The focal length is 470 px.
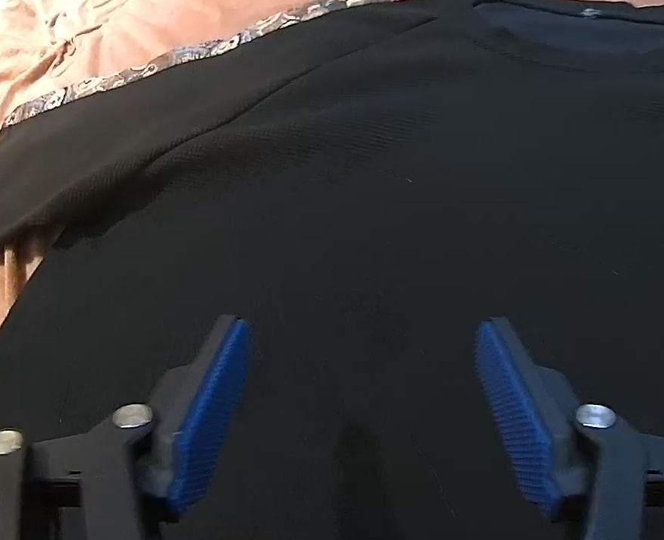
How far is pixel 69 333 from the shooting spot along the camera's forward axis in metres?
0.254

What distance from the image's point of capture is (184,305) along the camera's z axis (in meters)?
0.246

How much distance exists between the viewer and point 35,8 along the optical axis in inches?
20.08

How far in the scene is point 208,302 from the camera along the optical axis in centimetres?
24.4

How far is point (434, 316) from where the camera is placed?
0.703 feet

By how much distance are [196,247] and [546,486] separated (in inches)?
8.97

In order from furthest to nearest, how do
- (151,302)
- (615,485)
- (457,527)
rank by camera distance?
1. (151,302)
2. (457,527)
3. (615,485)

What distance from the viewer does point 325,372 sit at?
0.701 feet

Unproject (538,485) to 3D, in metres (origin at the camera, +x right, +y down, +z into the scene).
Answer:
(0.035, 0.039, 0.073)

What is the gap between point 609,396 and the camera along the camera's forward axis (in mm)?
176

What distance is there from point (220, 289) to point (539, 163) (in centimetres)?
18.3

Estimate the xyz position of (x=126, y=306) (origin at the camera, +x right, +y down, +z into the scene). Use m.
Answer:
(-0.117, 0.023, 0.254)

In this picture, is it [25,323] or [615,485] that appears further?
[25,323]

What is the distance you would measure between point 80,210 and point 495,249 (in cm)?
26.3

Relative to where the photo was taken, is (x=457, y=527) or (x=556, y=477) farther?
(x=457, y=527)

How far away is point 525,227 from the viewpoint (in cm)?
22.3

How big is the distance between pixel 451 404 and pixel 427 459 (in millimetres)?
27

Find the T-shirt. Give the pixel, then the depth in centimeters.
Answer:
(521, 187), 23.1 centimeters
